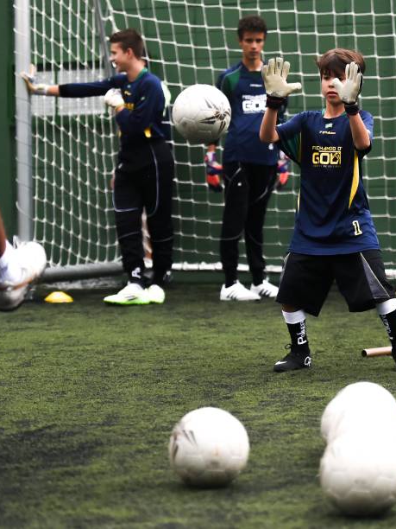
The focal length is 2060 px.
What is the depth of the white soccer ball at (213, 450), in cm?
592.5
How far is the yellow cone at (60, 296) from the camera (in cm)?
1585.2
